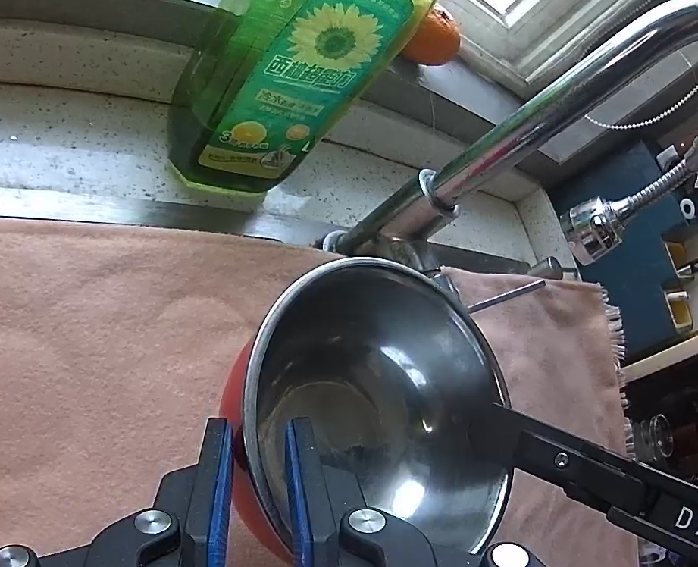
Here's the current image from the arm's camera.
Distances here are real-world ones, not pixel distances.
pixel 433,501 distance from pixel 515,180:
18.7 in.
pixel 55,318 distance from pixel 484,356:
7.1 in.
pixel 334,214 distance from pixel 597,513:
15.5 in.
